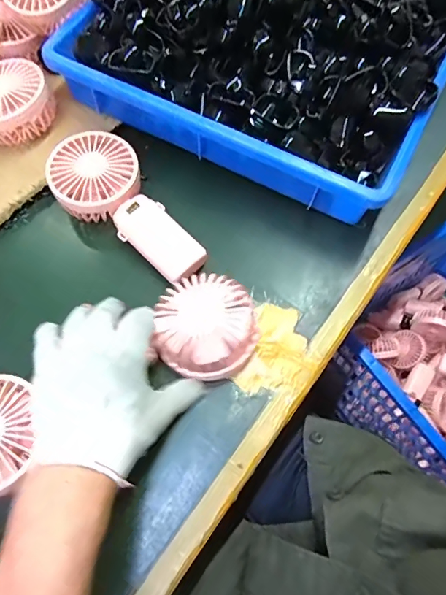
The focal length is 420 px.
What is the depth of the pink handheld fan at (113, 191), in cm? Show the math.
Opposite edges: (69, 136), (173, 284)
Real size ≈ 17.4 cm
Size in the image = √((173 − 69)² + (284 − 136)²) = 181 px
Distance from the camera = focal length × real size / size in the image = 420 × 17.4 / 181 = 40.4 cm
